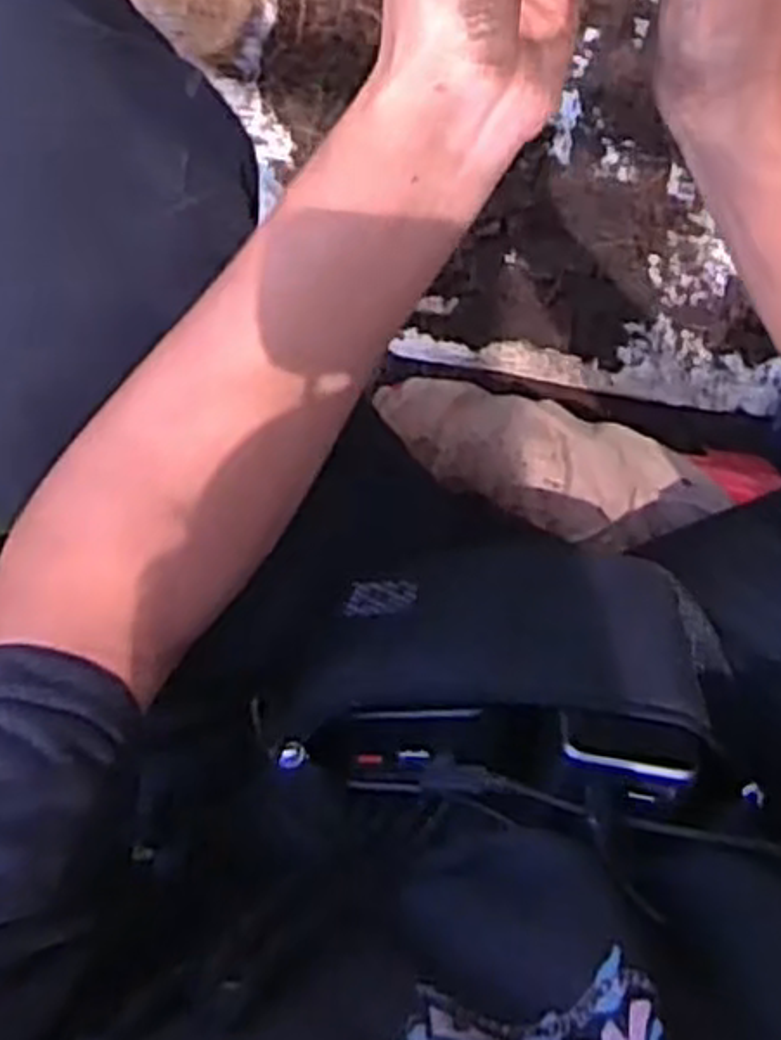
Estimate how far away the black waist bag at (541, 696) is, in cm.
49.5
